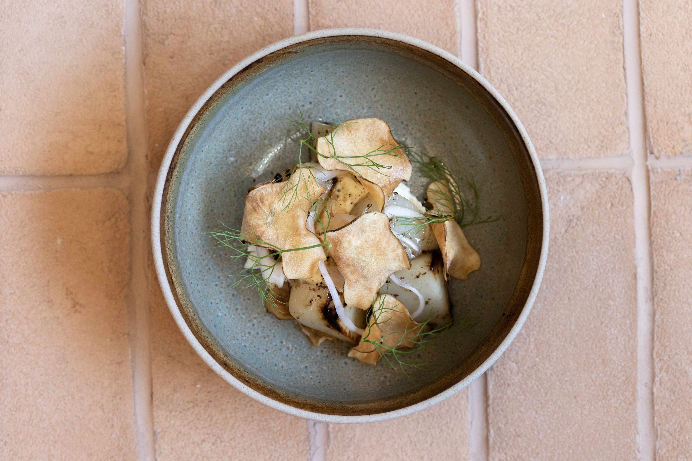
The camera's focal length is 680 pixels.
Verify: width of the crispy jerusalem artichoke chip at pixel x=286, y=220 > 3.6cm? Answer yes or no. yes
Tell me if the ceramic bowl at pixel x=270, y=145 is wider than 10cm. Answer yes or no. yes
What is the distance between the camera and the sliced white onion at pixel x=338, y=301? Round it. 38cm
